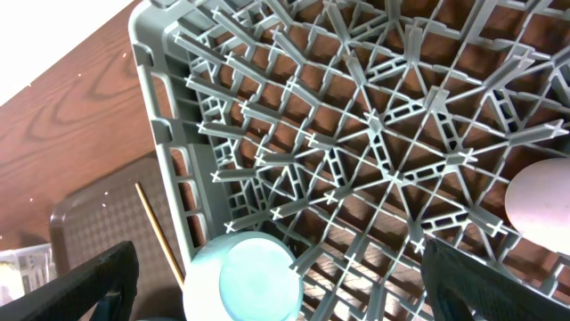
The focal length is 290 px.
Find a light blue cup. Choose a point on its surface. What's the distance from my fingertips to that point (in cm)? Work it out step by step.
Where the fingertips would meet: at (281, 265), depth ≈ 9.5 cm
Light blue cup: at (242, 284), depth ≈ 25.7 cm
Ahead = object depth − fingertip depth = 25.7 − 9.5 = 16.2 cm
Right of the fingertips ≈ -3.5 cm
Down from the fingertips ≈ 7.7 cm
Total distance = √(ahead² + right² + down²) = √(16.2² + (-3.5)² + 7.7²) = 18.3 cm
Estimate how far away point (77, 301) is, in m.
0.064
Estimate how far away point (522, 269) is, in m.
0.263
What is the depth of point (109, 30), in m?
0.474
